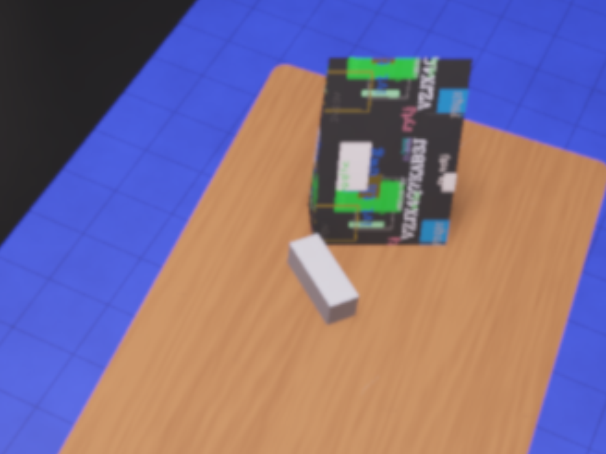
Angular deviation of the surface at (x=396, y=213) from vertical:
15°
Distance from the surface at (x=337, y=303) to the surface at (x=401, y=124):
12.5 cm
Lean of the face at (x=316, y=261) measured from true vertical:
89°
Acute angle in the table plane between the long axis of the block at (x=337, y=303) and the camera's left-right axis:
62°
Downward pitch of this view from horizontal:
49°
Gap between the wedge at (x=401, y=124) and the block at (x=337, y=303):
0.7 cm
